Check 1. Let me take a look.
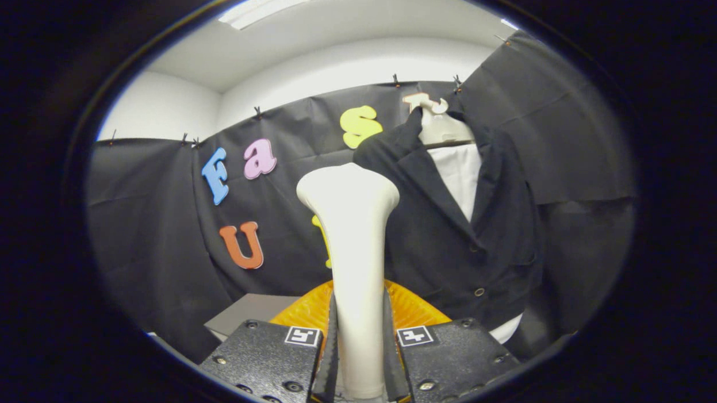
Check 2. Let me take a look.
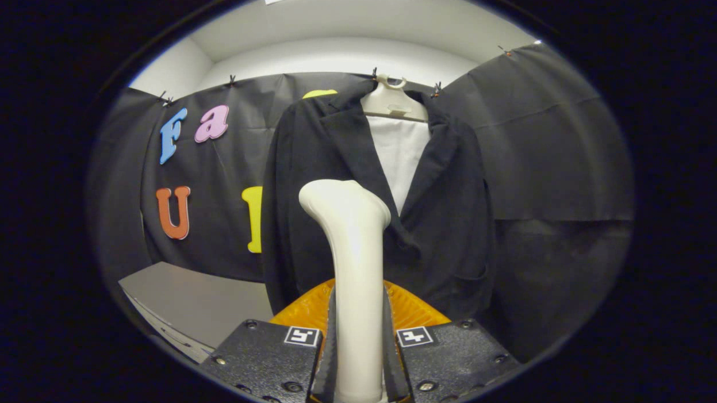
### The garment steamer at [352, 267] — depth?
Looks like 4.2 in.

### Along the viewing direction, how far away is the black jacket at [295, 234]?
The depth is 10.0 in.

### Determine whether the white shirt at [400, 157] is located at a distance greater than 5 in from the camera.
Yes.

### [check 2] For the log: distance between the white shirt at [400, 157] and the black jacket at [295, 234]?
About 8.2 in, straight-line.

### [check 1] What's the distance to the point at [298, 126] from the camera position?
It's about 33.1 in away.

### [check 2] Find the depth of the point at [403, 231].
Its depth is about 9.3 in.

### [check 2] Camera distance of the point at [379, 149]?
Close to 11.0 in.

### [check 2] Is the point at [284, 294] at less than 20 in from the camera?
Yes.

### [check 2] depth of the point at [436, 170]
Roughly 10.1 in.

